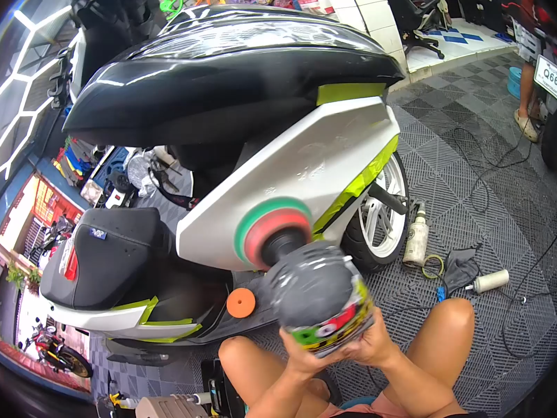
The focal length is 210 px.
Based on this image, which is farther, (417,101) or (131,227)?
(417,101)

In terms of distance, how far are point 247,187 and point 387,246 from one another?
0.65 meters

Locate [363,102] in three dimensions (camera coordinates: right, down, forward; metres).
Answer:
(0.077, -0.097, 0.165)

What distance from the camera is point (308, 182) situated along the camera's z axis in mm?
216

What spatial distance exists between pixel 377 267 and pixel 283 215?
529mm

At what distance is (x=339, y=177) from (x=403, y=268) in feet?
2.27

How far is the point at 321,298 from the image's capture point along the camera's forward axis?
0.12 meters

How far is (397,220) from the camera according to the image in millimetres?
751

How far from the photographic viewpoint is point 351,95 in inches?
6.31

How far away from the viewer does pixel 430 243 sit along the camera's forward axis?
2.289 ft

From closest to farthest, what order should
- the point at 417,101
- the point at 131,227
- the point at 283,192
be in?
the point at 283,192, the point at 131,227, the point at 417,101

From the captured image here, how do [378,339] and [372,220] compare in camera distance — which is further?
[372,220]

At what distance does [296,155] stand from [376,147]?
0.408 feet

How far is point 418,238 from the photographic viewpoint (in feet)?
2.15

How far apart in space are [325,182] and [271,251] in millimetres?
91

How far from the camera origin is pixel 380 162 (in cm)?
24.7

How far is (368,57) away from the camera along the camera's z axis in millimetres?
140

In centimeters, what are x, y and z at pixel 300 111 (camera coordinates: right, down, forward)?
(1.8, -7.9, 16.2)

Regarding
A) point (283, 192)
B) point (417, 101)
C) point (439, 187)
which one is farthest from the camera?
point (417, 101)

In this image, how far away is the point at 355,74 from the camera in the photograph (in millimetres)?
143

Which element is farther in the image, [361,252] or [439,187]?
[439,187]

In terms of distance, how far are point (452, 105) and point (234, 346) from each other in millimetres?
1634

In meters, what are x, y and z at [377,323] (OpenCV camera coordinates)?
(0.122, 0.142, 0.217)
